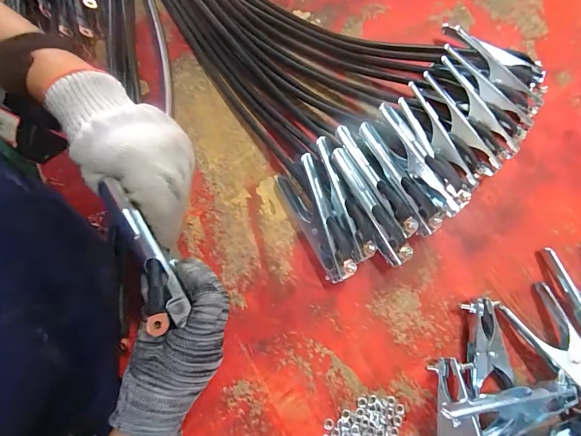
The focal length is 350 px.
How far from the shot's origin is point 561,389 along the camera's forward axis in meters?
0.321

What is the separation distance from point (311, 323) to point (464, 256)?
0.190 metres

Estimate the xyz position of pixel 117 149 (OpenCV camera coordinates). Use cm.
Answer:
(-12.4, -4.9, 26.6)

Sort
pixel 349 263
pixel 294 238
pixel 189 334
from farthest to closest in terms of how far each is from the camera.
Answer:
pixel 294 238 > pixel 349 263 > pixel 189 334

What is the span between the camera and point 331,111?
440 millimetres

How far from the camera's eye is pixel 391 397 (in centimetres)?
36.4

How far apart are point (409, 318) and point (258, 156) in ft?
0.841

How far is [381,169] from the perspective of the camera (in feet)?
1.224

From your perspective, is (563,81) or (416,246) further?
(563,81)

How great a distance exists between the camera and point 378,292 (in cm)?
39.2

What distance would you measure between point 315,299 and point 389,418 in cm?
14.1

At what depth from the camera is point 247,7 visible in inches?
18.38

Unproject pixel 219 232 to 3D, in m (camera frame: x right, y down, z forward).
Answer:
(-0.080, 0.017, 0.417)

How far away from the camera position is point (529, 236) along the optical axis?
0.395 meters

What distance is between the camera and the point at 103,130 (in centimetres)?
27.1

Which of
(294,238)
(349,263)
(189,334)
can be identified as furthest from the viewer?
(294,238)

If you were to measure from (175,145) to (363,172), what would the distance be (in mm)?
189

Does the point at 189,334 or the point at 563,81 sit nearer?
the point at 189,334

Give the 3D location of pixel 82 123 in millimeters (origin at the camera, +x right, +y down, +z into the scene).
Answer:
(-154, -71, 278)

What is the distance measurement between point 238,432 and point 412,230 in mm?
277

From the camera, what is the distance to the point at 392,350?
375 millimetres

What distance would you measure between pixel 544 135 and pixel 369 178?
24.3 centimetres

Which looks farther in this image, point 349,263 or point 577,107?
point 577,107
